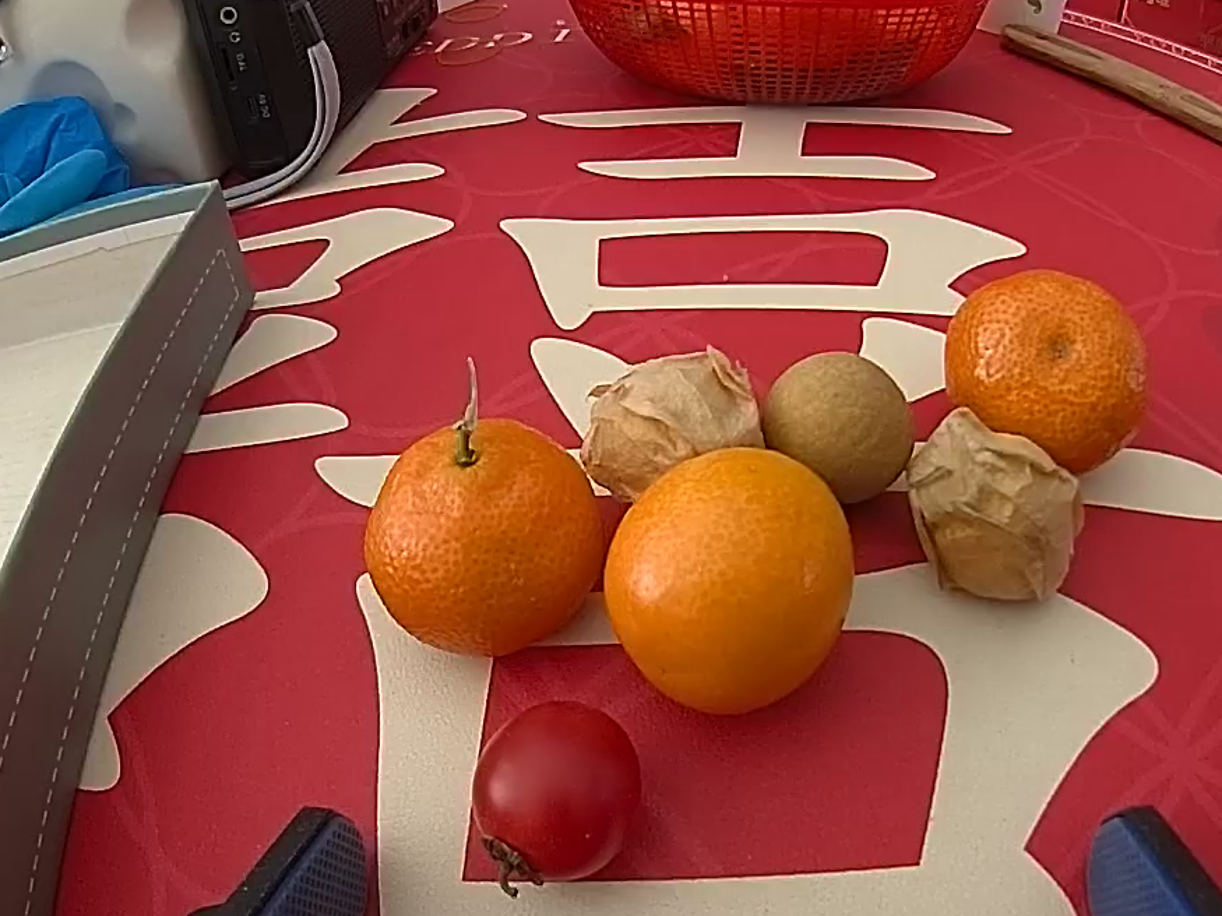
Determine the physical width of the cherry tomato at (555, 792).
1) 0.038m
2) 0.022m
-> 2) 0.022m
I want to know how far the brown round fruit at (838, 429) is from the camera.
1) 0.131m
2) 0.230m
3) 0.074m
-> 1) 0.131m
How far away does the white-lined tray at (77, 573) sit from the point where this was shot?
1) 0.221m
2) 0.116m
-> 2) 0.116m
So how far away from us is the tangerine at (1048, 370) in this picture?
1) 0.131m
2) 0.067m
-> 1) 0.131m
